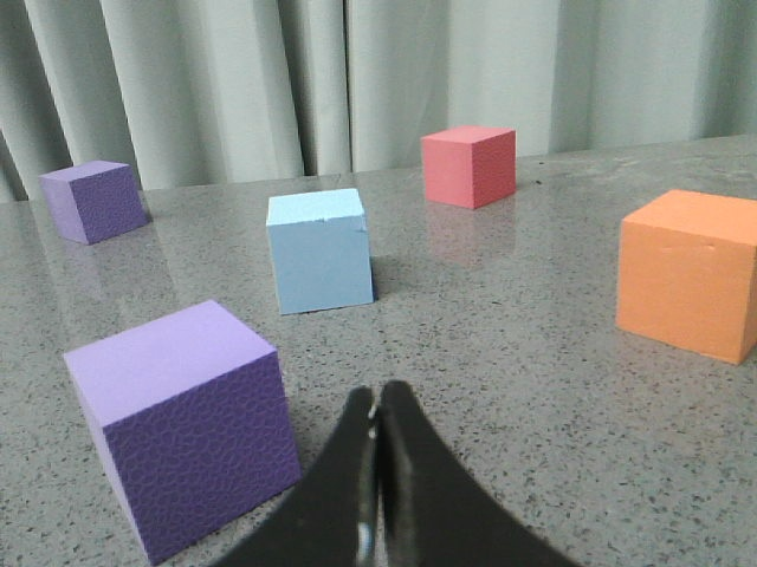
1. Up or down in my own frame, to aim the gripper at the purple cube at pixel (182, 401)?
Down.
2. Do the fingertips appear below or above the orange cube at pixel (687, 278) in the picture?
Below.
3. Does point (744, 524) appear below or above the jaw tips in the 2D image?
Below.
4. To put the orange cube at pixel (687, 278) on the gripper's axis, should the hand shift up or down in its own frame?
Down.
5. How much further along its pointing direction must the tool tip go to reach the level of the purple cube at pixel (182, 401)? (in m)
Around 0.066m.
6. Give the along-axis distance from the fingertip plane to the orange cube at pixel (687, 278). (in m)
Around 0.161m.
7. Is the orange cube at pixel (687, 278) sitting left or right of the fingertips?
Right.
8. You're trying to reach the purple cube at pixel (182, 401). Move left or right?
Left.
